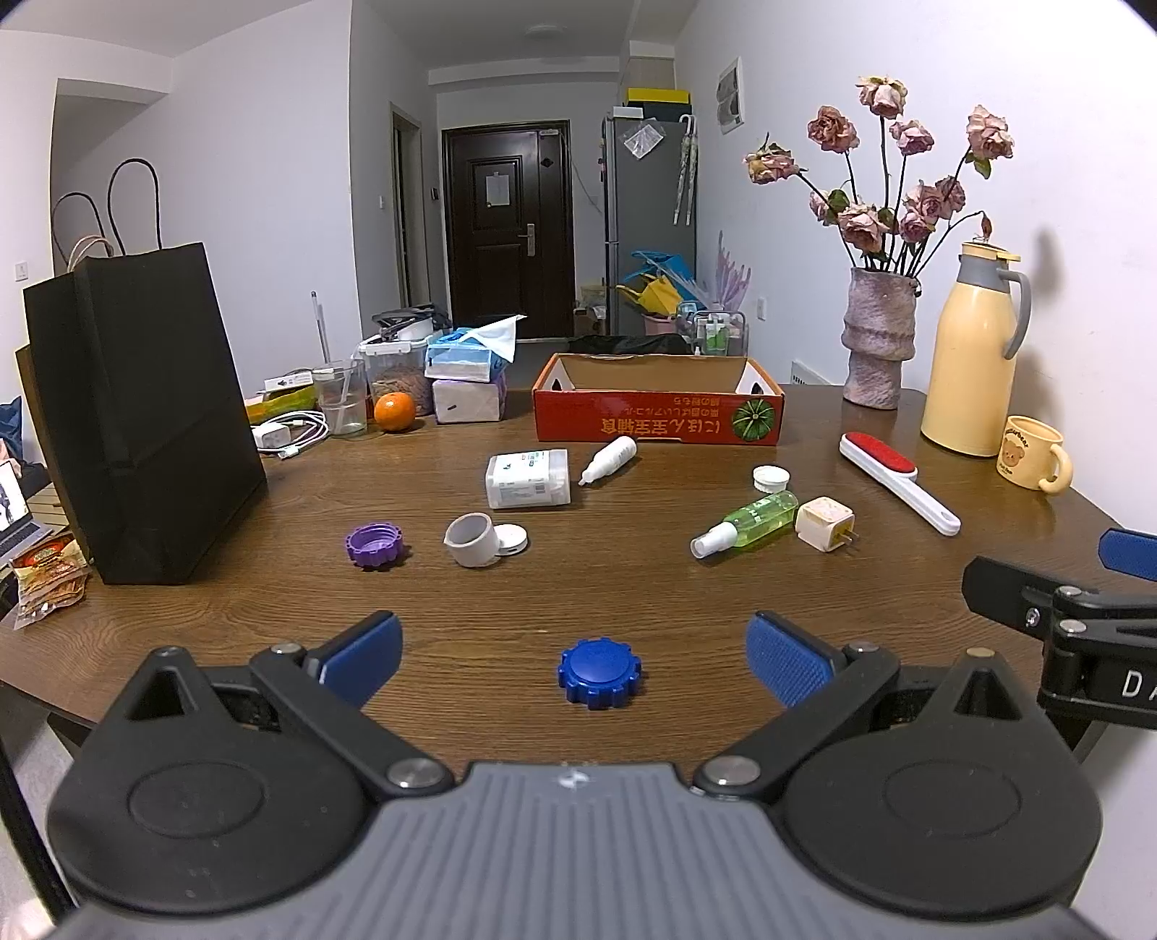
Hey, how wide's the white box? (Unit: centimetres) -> 8.4cm
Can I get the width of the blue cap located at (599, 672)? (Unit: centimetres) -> 5.4cm
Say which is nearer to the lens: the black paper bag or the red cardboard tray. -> The black paper bag
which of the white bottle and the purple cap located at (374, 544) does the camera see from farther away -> The white bottle
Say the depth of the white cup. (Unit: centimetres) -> 48.2cm
